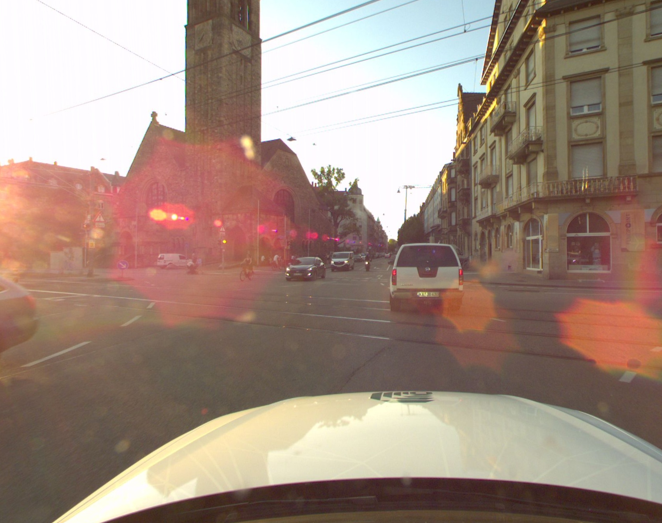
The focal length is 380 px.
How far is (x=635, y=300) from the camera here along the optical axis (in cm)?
1129

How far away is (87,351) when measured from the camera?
23.3 feet

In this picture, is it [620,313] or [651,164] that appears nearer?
[620,313]

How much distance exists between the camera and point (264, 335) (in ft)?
25.0

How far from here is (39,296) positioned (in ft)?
21.8

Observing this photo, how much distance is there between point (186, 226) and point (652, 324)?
5504 centimetres

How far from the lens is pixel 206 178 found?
52727mm

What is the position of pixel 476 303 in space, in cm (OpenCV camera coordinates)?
(457, 129, 1122)

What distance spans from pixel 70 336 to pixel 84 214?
62.6 metres

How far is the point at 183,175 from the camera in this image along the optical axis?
5552cm

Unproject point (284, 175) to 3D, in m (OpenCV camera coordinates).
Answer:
(-7.03, -13.99, 63.70)

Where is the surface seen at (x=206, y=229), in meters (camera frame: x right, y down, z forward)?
(-15.62, -4.24, 52.83)

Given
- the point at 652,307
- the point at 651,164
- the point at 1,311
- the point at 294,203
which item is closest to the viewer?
the point at 1,311

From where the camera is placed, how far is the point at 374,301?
1223 cm

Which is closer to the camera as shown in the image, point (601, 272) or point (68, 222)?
point (601, 272)

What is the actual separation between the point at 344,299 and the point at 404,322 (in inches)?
196

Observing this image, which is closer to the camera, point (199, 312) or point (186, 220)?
point (199, 312)

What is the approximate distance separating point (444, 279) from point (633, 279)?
53.0ft

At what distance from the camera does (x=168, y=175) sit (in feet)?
188

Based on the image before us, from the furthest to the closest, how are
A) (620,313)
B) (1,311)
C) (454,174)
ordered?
(454,174)
(620,313)
(1,311)

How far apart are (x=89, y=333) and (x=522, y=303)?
11.0 meters

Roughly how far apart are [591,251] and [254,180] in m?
46.1

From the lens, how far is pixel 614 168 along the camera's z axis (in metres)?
18.0
